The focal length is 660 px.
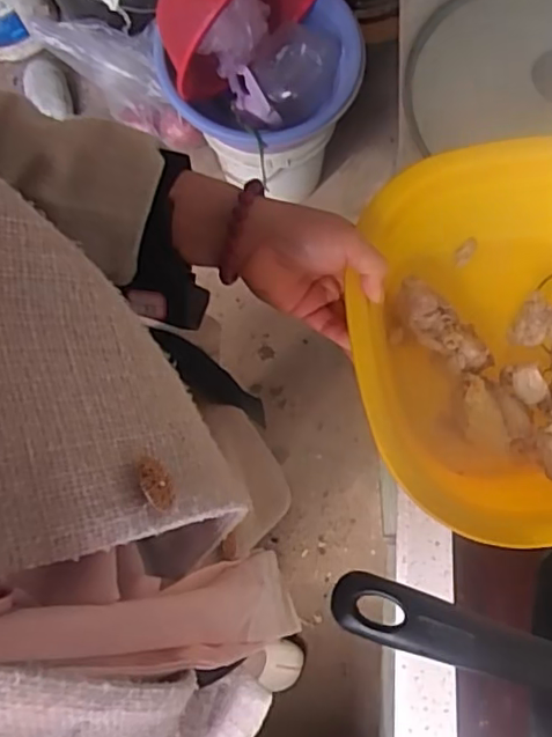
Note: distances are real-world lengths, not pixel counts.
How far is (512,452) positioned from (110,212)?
33.3 cm

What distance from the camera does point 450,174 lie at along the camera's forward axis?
452 mm

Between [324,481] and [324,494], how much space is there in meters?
0.03

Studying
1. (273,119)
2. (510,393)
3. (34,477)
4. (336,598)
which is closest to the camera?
(34,477)

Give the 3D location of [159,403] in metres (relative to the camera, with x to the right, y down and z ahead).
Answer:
(-0.045, 0.013, 0.269)

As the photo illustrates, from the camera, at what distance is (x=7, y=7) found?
1.47 m

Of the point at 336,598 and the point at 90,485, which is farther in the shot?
the point at 336,598

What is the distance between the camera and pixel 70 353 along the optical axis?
24.7 centimetres

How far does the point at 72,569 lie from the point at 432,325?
33.0 cm

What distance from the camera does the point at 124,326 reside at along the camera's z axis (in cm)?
26.7

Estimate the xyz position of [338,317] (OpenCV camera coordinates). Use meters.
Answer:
(0.045, -0.035, 0.450)

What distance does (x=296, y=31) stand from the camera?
114.1cm

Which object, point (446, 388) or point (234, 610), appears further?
point (446, 388)

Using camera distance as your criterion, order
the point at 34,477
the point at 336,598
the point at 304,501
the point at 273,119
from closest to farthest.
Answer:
1. the point at 34,477
2. the point at 336,598
3. the point at 273,119
4. the point at 304,501

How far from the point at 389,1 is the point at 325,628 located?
4.409 ft

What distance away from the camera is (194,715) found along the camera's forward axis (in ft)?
1.34

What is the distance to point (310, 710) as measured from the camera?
1313 millimetres

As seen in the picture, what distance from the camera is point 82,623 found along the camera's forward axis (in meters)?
0.26

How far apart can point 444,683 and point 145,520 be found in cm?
39.3

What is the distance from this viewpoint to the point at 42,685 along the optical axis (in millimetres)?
210

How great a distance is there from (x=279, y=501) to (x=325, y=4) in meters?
0.97

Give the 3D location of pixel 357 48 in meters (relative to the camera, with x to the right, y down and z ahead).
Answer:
(0.148, -0.573, 1.144)

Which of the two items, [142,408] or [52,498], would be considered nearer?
[52,498]
